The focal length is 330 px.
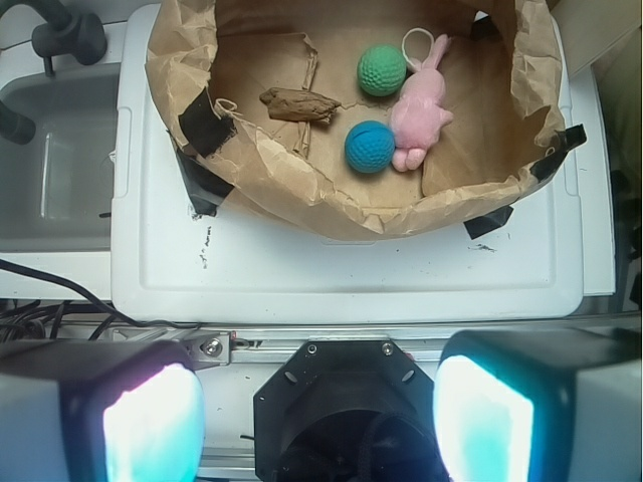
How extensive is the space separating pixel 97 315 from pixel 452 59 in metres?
0.407

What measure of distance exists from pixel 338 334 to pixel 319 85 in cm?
21.8

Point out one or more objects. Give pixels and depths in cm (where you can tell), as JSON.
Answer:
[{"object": "brown paper bag", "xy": [332, 206]}, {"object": "green ball", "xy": [382, 70], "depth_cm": 26.2}, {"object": "pink plush rabbit", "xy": [422, 109], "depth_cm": 25.0}, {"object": "grey sink", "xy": [55, 185]}, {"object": "blue ball", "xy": [369, 148], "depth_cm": 25.7}, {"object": "wood chip", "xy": [298, 105], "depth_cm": 27.8}]

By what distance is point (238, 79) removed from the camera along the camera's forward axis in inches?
11.34

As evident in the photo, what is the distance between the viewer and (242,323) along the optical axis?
288mm

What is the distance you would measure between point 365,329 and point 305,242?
0.296ft

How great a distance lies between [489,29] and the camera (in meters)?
0.268

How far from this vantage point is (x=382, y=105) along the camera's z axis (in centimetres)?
28.9

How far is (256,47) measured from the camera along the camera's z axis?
289 mm

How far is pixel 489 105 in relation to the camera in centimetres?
27.6

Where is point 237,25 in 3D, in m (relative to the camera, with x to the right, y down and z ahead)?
(-0.060, -0.195, 0.283)

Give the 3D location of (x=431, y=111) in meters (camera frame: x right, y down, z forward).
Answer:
(0.097, -0.103, 0.251)

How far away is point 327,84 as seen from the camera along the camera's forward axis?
0.951ft

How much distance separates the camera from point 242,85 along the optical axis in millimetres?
288

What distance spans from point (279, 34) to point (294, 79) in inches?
1.80
